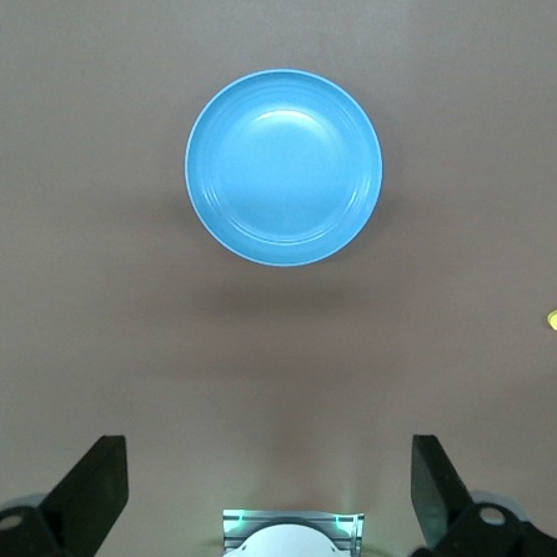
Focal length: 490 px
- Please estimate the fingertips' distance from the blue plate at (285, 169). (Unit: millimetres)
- Approximately 374 mm
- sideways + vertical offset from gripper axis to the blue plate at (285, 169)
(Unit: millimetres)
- Left: 7 mm / up: 129 mm
